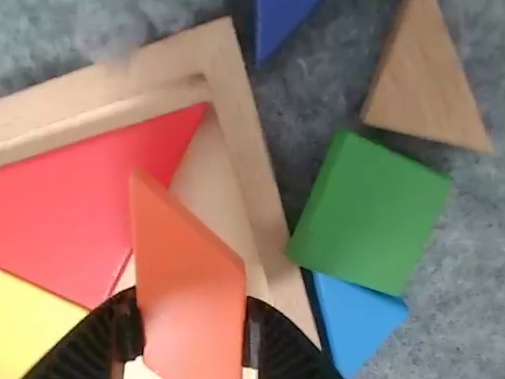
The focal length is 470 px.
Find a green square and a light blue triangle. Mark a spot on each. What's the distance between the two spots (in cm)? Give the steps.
Green square: at (371, 211), depth ≈ 12.8 cm
Light blue triangle: at (356, 319), depth ≈ 14.4 cm
Offset in the image plane ≈ 3.2 cm
Depth offset = 14.4 − 12.8 = 1.6 cm
Total distance = √(offset in the image plane² + depth offset²) = √(3.2² + 1.6²) = 3.6 cm
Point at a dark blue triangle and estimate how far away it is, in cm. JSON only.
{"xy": [289, 9], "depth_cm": 11.0}
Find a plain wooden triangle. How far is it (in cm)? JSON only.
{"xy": [419, 87], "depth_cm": 11.7}
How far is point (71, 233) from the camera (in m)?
0.139
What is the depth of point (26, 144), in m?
0.133
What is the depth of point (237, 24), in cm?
12.0
